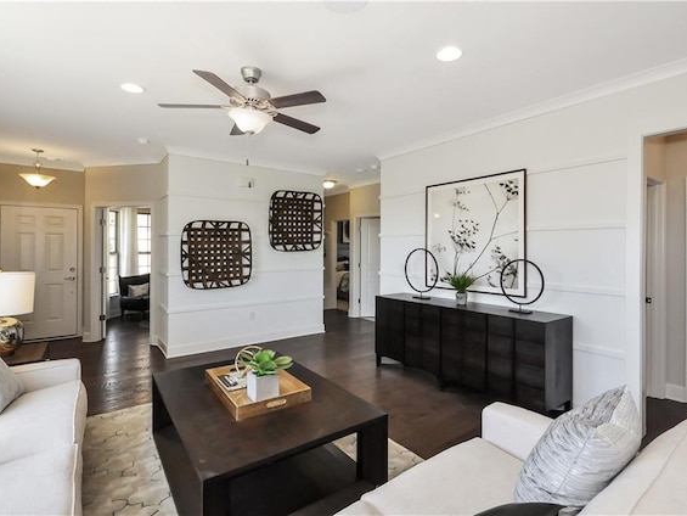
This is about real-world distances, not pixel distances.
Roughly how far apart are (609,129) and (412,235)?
2198 millimetres

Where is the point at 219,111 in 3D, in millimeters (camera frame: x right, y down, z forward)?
(-1144, -1352, 3480)

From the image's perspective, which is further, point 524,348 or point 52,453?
point 524,348

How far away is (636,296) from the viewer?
2.76 meters

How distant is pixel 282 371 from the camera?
8.41 feet

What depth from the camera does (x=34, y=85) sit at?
9.66ft

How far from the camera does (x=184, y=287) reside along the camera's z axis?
16.0 ft

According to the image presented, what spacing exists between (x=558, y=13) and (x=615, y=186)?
1466 mm

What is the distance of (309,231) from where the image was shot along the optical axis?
5.87 metres

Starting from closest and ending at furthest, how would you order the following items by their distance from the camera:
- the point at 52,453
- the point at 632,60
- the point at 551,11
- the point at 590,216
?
the point at 52,453, the point at 551,11, the point at 632,60, the point at 590,216

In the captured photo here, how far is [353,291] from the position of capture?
7.65m

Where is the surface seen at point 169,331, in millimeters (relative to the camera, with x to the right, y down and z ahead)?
(-2195, 929, 4765)

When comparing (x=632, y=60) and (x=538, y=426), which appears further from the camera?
(x=632, y=60)

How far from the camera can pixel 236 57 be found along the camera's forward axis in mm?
2482

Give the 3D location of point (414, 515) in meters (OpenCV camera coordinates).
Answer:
(0.24, 0.89, 1.30)

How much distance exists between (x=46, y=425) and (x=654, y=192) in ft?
16.0

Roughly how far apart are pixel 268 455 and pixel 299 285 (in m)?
4.25

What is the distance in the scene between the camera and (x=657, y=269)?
136 inches

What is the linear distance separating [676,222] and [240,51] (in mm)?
3930

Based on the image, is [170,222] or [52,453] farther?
[170,222]

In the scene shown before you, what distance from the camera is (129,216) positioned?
789 cm

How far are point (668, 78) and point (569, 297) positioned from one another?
1715 mm

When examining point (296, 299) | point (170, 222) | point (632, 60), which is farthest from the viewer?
point (296, 299)
